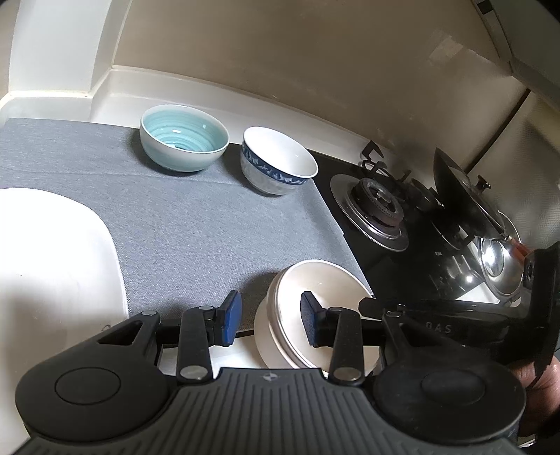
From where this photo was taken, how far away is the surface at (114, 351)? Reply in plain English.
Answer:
Along the camera's viewing axis, the surface at (114, 351) is 6.1 cm out.
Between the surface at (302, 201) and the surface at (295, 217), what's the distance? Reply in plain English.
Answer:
Taking depth into account, the surface at (302, 201) and the surface at (295, 217) are 4.0 cm apart.
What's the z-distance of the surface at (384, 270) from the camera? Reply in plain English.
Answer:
The surface at (384, 270) sits 38.9 cm from the camera.
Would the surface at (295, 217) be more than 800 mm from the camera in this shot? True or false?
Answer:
False.
